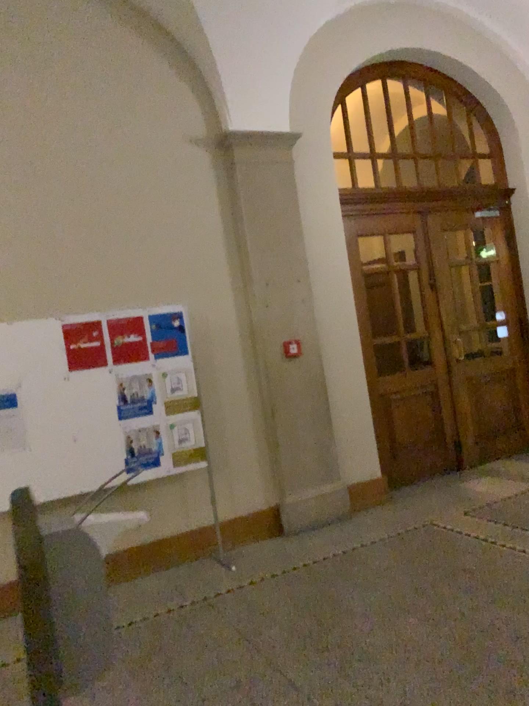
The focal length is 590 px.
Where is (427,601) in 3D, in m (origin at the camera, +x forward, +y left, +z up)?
(3.21, -0.89, -1.39)

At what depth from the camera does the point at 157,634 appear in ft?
10.8

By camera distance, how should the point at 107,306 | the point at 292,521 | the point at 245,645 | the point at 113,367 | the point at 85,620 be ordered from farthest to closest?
the point at 292,521 → the point at 107,306 → the point at 113,367 → the point at 245,645 → the point at 85,620

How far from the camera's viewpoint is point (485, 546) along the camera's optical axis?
3.85 metres

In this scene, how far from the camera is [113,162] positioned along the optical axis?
177 inches

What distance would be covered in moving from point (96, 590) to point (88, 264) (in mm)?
3767

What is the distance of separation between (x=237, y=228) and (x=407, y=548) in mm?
2776

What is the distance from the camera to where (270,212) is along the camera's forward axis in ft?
16.2

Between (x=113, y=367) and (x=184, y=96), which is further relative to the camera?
(x=184, y=96)

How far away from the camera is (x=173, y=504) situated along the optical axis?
4465 millimetres

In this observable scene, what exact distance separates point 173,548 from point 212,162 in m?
3.08

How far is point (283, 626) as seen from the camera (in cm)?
317

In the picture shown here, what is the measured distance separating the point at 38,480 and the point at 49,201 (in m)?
1.97

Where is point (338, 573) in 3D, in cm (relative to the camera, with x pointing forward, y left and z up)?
(377, -48, -146)

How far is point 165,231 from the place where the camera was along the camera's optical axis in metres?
4.65

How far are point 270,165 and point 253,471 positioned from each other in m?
2.56

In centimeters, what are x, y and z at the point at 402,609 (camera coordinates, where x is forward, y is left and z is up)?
(316, -74, -141)

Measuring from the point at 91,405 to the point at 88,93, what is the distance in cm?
235

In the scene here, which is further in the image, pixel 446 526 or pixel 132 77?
pixel 132 77

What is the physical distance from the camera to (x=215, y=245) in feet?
15.9

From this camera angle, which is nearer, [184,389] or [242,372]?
[184,389]

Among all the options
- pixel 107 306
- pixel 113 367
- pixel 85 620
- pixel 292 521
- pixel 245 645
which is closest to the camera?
pixel 85 620

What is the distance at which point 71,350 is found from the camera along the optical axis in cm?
402
